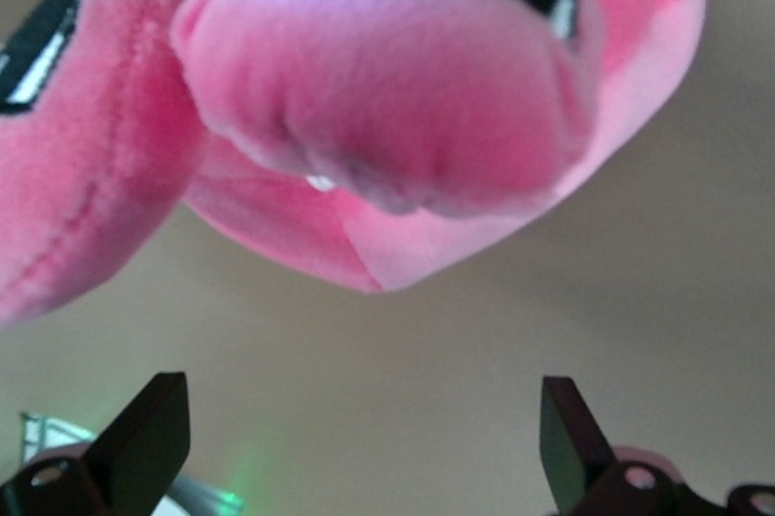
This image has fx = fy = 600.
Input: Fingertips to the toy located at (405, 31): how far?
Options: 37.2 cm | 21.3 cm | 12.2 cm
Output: 12.2 cm
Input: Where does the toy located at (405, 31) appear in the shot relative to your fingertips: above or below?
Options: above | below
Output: above
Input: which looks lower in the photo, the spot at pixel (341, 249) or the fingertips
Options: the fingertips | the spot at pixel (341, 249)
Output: the fingertips
